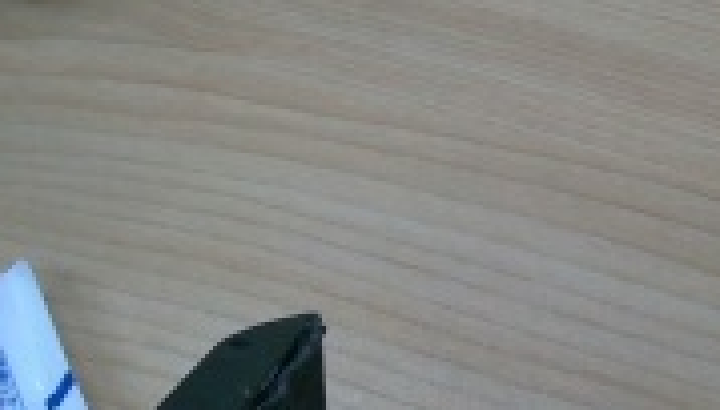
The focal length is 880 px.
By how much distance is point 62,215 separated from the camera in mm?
198

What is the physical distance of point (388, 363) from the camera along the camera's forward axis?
0.519 ft

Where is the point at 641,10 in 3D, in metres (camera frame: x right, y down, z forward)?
(0.069, -0.048, 0.213)

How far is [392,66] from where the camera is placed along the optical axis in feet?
0.70

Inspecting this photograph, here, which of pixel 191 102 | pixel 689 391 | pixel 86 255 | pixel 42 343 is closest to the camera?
pixel 689 391

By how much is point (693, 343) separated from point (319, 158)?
0.294 ft

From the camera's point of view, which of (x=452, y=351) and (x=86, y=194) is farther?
(x=86, y=194)

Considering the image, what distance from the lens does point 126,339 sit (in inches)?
6.81

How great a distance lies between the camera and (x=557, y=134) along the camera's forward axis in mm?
189

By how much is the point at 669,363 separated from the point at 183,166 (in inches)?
4.43

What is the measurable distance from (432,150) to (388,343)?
0.163ft

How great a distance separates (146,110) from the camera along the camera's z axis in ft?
0.71

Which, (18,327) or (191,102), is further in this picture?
(191,102)

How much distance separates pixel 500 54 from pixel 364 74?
3.2 centimetres

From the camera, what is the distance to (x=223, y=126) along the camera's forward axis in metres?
0.21

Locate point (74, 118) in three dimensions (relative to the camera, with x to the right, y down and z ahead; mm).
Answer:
(-63, -19, 219)

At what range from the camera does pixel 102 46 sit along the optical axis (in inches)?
9.28

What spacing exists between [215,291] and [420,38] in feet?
0.27

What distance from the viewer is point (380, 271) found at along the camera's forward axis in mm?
173

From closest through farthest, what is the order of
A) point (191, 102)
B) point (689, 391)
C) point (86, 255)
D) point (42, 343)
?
point (689, 391), point (42, 343), point (86, 255), point (191, 102)

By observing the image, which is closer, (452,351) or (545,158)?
(452,351)

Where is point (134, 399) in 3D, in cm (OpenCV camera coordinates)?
(-3.9, 3.5, 16.3)
